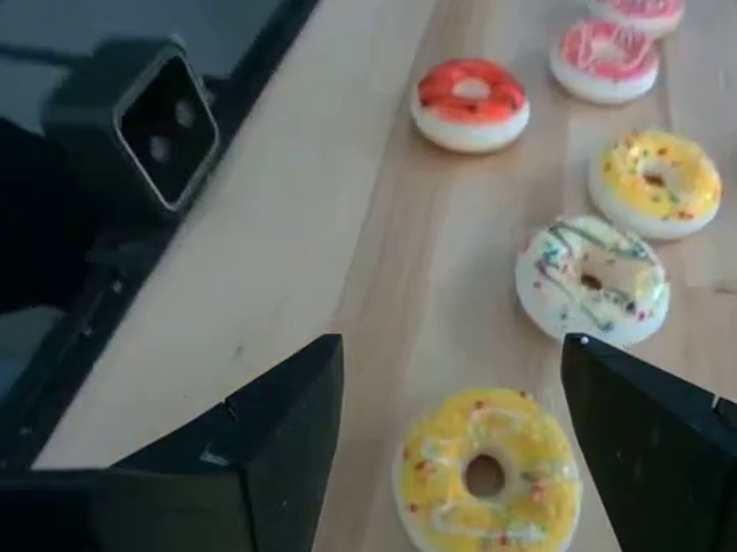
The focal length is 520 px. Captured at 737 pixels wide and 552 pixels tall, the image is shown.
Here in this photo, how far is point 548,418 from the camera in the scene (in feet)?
0.451

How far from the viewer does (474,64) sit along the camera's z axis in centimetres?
22.2

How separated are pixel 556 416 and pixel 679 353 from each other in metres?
0.049

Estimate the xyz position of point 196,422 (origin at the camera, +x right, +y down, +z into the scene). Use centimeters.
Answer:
(-2.2, 1.9, 7.1)

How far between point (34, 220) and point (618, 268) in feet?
0.702

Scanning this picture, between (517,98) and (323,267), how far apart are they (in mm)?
107

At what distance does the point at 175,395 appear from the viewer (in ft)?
0.542

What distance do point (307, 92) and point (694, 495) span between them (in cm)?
22.6

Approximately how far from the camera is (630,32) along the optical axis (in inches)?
9.30

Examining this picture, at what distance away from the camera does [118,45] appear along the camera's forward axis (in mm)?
180

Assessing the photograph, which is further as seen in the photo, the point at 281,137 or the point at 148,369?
the point at 281,137

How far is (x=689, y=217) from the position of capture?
176mm

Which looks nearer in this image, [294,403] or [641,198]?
[294,403]

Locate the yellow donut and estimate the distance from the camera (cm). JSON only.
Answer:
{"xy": [490, 467], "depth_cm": 13.8}

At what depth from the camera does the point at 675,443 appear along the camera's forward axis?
0.066 metres

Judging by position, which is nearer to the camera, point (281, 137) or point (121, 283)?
point (121, 283)

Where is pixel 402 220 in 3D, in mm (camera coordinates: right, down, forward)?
(13, -21, 200)

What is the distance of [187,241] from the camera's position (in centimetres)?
19.9
